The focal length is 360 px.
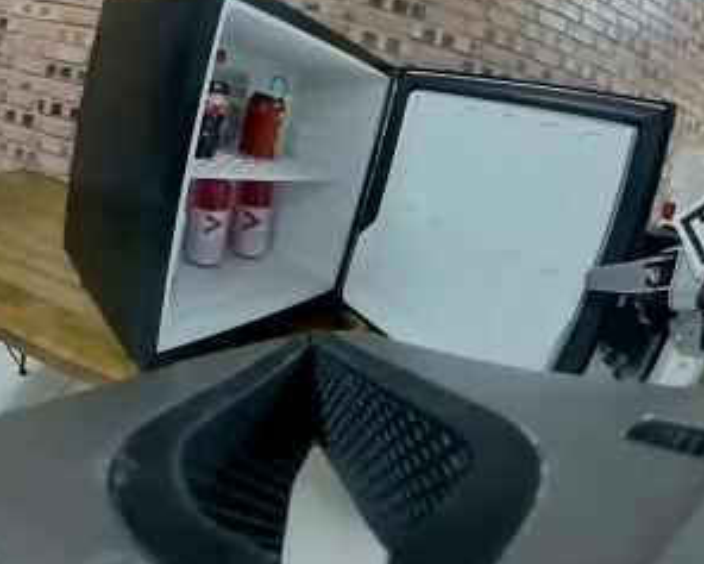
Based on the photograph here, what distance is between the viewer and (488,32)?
0.901m

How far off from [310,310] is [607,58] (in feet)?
4.323

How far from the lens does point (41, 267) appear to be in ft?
1.691

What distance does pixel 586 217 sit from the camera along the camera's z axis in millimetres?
430

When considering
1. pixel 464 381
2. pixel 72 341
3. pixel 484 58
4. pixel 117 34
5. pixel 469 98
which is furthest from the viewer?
pixel 484 58

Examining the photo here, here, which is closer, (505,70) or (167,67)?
(167,67)

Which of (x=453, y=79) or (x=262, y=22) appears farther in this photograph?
(x=453, y=79)

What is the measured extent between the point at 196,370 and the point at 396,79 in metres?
0.612

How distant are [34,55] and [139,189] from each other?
999mm

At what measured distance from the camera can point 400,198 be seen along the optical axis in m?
0.592

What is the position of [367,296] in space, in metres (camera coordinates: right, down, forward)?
(0.027, 0.025, 0.644)

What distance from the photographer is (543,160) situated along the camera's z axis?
0.448 meters

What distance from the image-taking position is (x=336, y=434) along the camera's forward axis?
4.16 inches

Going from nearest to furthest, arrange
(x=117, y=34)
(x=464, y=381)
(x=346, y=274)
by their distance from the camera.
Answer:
(x=464, y=381), (x=117, y=34), (x=346, y=274)

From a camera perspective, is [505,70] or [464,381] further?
[505,70]

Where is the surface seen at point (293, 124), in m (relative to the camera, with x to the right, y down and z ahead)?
(-0.117, -0.318, 0.683)

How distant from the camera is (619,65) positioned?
3.344 ft

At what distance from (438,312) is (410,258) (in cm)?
9.6

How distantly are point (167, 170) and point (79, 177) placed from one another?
29.1cm

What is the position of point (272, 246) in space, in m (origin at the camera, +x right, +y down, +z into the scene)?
(-0.171, -0.072, 0.775)

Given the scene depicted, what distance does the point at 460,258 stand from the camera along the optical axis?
1.792 feet

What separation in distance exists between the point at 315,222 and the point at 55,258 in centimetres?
50.8

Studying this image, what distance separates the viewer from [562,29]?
929mm
